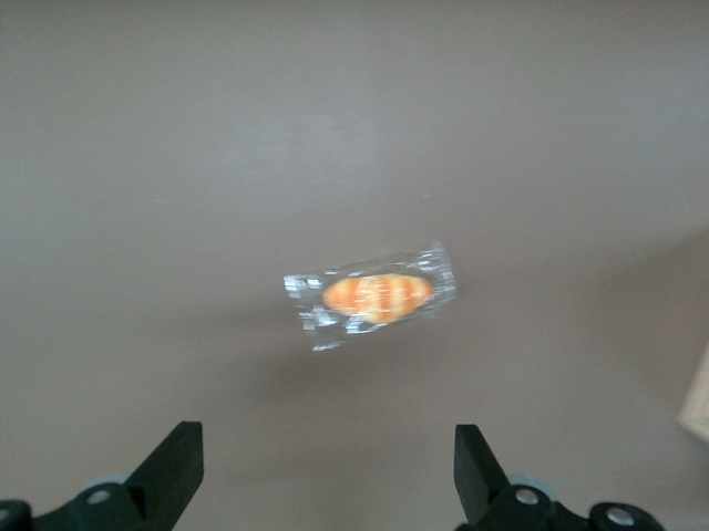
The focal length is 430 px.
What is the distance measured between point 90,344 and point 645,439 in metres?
0.797

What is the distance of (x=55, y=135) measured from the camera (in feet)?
1.630

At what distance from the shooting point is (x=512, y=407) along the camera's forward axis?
1.992ft

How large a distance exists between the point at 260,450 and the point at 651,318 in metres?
0.581

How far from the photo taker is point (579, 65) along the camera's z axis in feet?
1.749

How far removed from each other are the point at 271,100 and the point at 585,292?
0.488 metres

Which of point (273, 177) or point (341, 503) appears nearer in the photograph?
point (273, 177)

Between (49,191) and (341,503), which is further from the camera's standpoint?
(341,503)

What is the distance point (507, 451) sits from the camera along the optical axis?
2.022ft

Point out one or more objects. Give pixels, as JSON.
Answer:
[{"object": "box", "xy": [698, 401]}]

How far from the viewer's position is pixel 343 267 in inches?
21.67

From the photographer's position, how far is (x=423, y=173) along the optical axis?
1.777 feet

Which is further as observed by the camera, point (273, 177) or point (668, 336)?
point (668, 336)

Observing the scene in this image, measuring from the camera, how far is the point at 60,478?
1.844 ft

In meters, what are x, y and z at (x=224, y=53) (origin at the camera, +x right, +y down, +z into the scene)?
(-0.155, -0.254, 0.497)

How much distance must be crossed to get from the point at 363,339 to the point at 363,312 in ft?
0.123

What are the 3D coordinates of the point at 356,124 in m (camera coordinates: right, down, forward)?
(-0.002, -0.180, 0.524)

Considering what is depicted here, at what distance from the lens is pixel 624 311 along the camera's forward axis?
60.7 centimetres
